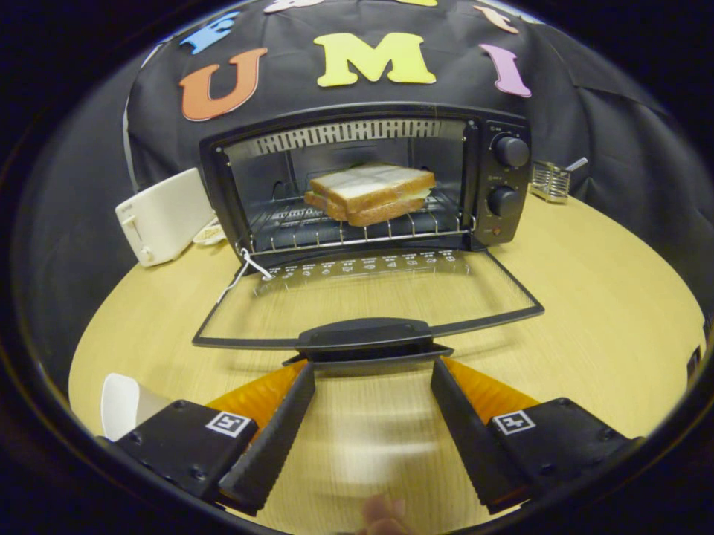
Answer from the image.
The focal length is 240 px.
### Need the farther of the dark door handle at (367, 332) and the small dish at (210, 235) from the camera.
[A] the small dish [B] the dark door handle
[A]

### how far the small dish at (210, 235) from the dark door handle at (367, 332)
[A] 448 millimeters [B] 962 millimeters
[A]

### What's the camera's distance to point (532, 192)?
[A] 1603 millimeters [B] 1053 millimeters [C] 454 millimeters [D] 692 millimeters
[C]

### If I'm looking through this camera, how far away is point (483, 183)?
[A] 202 millimeters [B] 102 millimeters [C] 403 millimeters
[A]

### Does the camera see point (467, 263) from a shorter distance than point (215, 261)?
[A] Yes [B] No
[A]

### Tell me: point (494, 336) or point (421, 246), which is nearer the camera?
[A] point (494, 336) [B] point (421, 246)
[A]

### Depth reading at point (188, 366)?
[A] 258 millimeters [B] 396 millimeters [C] 168 millimeters
[C]

### Give the 3D distance separating point (532, 192) and point (188, 366).
[A] 746 millimeters [B] 393 millimeters [C] 207 millimeters [D] 109 millimeters
[A]

